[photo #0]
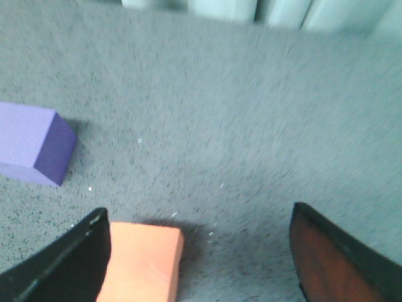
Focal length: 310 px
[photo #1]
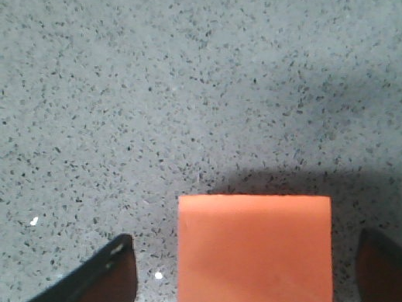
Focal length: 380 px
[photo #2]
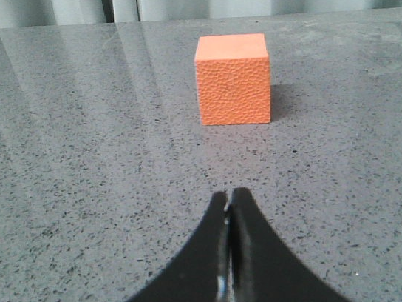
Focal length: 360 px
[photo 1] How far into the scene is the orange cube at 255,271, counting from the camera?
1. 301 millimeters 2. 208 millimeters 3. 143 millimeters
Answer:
3.
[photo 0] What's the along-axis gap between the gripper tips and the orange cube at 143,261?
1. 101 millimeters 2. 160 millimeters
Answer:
1.
